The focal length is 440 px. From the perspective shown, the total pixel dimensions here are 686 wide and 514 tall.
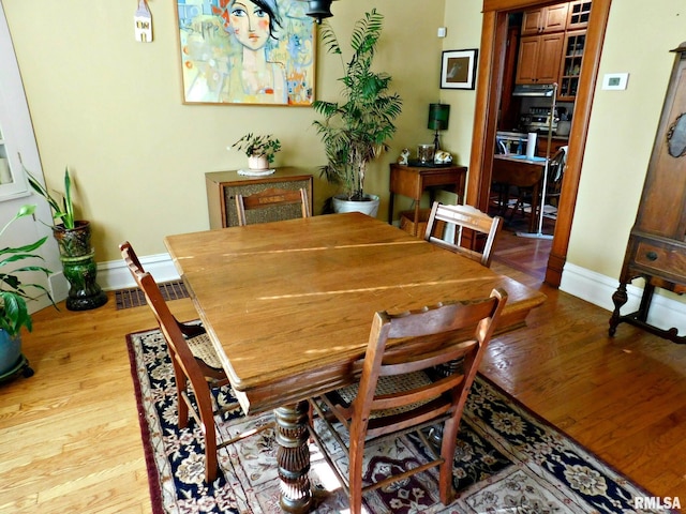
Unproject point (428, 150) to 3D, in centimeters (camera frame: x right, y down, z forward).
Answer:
(84, -106, 434)

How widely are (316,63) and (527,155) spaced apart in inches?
113

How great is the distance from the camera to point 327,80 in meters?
3.92

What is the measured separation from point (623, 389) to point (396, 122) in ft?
9.98

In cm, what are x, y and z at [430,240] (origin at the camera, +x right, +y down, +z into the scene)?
(46, -9, 232)

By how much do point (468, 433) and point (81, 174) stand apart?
311 cm

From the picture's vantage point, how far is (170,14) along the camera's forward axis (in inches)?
126

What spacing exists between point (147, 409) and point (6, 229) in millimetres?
1698

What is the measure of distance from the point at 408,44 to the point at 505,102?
3.25 meters

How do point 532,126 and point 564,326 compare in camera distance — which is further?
point 532,126

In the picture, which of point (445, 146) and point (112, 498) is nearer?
point (112, 498)

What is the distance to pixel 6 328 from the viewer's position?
2217 millimetres

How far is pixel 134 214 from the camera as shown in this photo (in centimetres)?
347

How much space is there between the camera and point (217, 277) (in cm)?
169

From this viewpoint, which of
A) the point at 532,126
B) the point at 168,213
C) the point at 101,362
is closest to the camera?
the point at 101,362

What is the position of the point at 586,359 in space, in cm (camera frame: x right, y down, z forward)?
(145, 61, 260)

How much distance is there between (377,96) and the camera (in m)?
3.87

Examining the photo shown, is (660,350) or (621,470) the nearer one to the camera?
(621,470)

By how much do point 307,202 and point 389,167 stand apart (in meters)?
2.11

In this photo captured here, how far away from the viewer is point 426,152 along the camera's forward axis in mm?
4340

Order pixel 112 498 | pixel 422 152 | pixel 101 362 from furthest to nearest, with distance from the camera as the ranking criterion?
pixel 422 152 > pixel 101 362 > pixel 112 498

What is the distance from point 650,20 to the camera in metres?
2.78

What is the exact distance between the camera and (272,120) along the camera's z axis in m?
3.78
